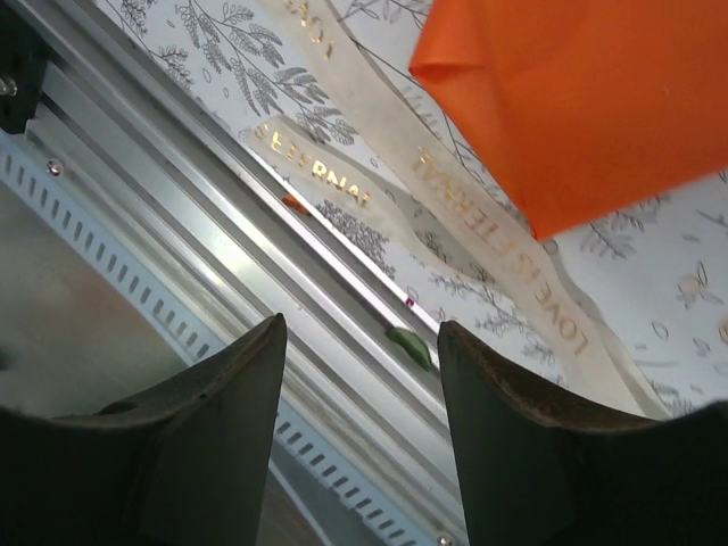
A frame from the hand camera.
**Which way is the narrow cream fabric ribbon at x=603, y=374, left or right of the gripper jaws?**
right

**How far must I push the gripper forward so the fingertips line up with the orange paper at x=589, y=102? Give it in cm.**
roughly 5.7 centimetres

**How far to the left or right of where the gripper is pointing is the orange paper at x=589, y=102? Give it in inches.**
right: 3.0 inches

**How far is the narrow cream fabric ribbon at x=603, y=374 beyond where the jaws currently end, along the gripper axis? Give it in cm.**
roughly 1.7 centimetres

